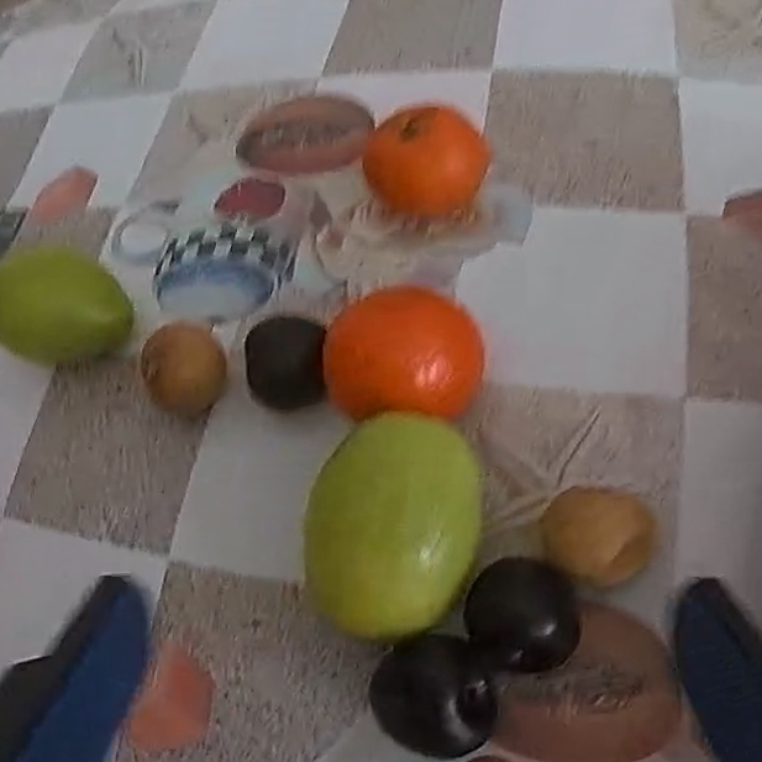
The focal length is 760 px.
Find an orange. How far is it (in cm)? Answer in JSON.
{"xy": [397, 345], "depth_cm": 17.8}
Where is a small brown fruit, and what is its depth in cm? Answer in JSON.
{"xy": [595, 535], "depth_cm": 15.7}
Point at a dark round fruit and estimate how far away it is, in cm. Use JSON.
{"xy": [520, 613], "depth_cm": 15.3}
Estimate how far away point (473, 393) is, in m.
0.189
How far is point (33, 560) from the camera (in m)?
0.208
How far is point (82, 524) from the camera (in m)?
0.210
